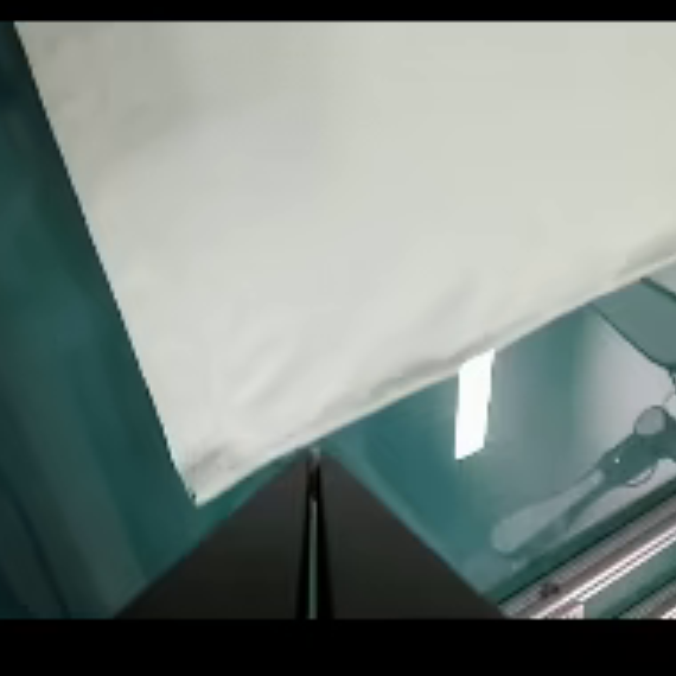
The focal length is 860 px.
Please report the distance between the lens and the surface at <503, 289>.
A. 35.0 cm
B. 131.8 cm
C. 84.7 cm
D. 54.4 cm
A
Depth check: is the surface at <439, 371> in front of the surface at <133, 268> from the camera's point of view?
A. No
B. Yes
A
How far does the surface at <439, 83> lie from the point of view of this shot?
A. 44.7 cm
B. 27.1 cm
B
